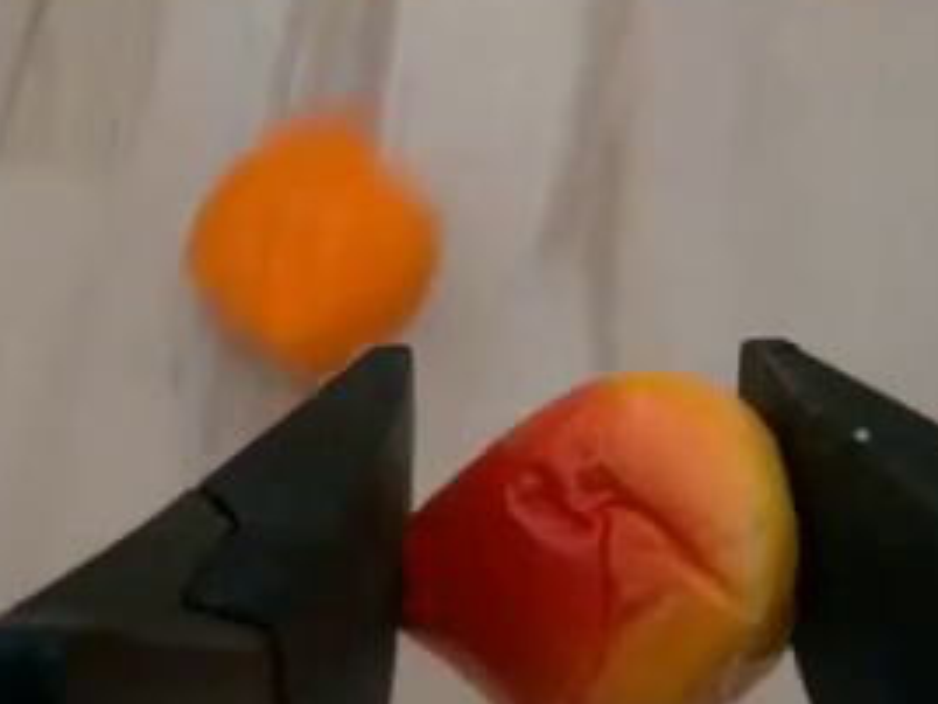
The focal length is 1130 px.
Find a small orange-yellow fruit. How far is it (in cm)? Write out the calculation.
Pixel: (603, 551)
Endpoints: (491, 692), (760, 422)
Apparent size = √((760 − 491)² + (692 − 422)²) = 381 px
True size ≈ 3.0 cm
Depth = focal length × true size ÷ apparent size = 1130 × 3.0 ÷ 381 = 8.9 cm
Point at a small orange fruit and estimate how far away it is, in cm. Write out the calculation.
Pixel: (313, 225)
Endpoints: (233, 327), (396, 173)
Apparent size = √((396 − 233)² + (327 − 173)²) = 224 px
True size ≈ 3.6 cm
Depth = focal length × true size ÷ apparent size = 1130 × 3.6 ÷ 224 = 18.2 cm
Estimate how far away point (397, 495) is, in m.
0.089
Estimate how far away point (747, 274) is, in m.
0.212
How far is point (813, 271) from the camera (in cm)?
21.2
